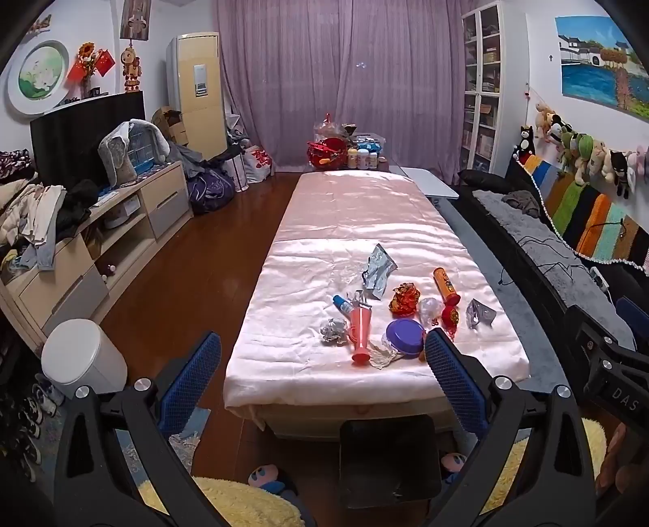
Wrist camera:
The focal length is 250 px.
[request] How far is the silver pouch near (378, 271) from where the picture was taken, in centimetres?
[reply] 51.0
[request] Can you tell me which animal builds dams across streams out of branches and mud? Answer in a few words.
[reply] The beaver
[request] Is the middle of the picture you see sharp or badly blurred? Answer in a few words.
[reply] Fairly sharp
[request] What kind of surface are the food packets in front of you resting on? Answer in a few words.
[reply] A table with a shiny pink cloth
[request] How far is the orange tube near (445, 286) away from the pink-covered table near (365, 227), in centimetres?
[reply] 31.3
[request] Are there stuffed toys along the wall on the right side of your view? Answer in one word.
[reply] Yes
